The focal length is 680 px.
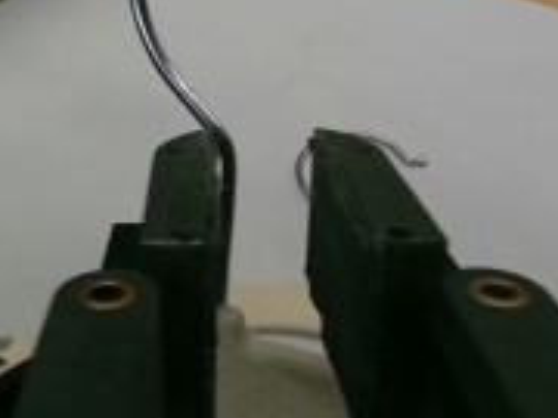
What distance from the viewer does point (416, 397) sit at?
0.087 meters

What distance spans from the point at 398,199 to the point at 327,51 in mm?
279

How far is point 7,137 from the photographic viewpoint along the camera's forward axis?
302 millimetres

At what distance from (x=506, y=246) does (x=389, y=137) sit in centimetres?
7.4

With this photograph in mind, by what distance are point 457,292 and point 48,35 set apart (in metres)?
0.326

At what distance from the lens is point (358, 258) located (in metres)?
0.084

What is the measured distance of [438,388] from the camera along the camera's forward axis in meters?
0.081

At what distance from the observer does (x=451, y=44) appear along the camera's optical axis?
33.1 centimetres

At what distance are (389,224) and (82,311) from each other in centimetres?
3.7

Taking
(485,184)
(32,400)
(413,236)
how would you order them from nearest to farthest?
(32,400), (413,236), (485,184)

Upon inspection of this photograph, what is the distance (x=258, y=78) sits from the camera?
35.7 centimetres

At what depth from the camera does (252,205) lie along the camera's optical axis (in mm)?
302

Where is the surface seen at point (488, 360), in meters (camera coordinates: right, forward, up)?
(0.019, 0.065, -0.014)

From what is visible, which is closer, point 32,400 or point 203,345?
point 32,400

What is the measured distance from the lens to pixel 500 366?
0.212 feet

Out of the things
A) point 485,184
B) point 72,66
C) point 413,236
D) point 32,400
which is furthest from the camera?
point 72,66

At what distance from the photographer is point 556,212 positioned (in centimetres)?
25.8

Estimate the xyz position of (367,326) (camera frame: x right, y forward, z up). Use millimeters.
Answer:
(10, 83, -14)

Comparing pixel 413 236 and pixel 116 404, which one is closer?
pixel 116 404

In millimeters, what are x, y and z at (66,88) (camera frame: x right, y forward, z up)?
(-106, 324, 60)

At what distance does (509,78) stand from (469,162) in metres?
0.051

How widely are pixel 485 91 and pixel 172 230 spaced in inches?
10.00

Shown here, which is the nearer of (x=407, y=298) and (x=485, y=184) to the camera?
(x=407, y=298)
